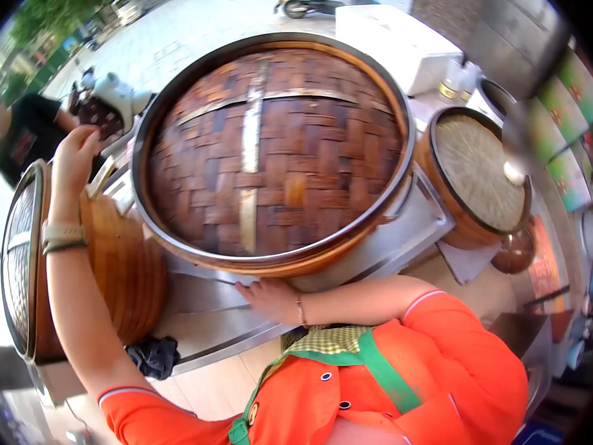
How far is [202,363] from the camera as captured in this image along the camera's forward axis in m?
0.424

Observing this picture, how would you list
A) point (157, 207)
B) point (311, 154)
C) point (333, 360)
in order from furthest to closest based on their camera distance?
1. point (157, 207)
2. point (311, 154)
3. point (333, 360)

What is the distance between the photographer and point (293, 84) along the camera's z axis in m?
0.266

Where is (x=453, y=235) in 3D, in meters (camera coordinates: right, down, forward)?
(0.449, 0.032, 0.535)

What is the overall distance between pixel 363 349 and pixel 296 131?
10.09 inches

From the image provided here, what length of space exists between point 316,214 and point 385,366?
0.577 ft

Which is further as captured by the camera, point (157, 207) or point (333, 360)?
point (157, 207)

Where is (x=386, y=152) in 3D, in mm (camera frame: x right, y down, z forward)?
(114, -88, 261)

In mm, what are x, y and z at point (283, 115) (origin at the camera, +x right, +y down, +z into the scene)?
(-14, -129, 254)

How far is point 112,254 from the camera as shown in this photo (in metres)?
0.318

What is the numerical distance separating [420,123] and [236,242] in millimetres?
623

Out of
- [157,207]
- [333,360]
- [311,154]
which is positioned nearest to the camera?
[333,360]

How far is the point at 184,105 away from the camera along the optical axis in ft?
0.990

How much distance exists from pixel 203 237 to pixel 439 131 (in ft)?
2.125

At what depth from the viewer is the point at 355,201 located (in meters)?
0.250

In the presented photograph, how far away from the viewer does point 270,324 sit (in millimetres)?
443

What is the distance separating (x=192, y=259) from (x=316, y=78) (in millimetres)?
286

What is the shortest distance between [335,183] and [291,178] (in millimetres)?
50

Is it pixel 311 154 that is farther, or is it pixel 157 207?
pixel 157 207

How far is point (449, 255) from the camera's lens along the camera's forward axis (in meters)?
0.564

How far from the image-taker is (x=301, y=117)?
0.831 feet

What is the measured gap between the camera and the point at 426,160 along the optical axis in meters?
0.520
